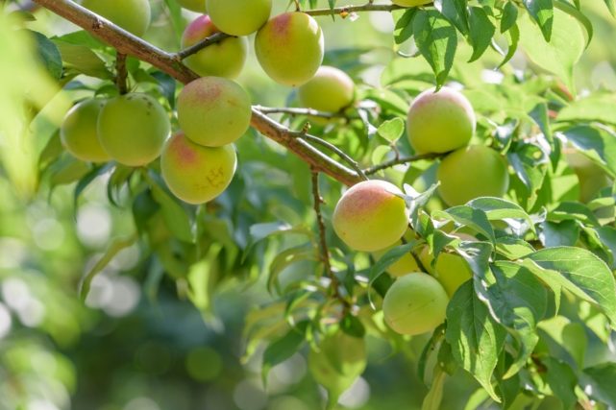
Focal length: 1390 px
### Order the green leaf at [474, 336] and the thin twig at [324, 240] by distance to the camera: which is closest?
green leaf

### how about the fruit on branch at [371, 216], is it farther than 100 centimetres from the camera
no

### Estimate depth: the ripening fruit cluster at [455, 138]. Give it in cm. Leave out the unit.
84

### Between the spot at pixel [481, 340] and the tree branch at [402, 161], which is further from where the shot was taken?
tree branch at [402, 161]

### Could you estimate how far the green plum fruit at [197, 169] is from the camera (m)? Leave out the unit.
0.77

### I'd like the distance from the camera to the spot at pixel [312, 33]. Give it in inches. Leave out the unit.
31

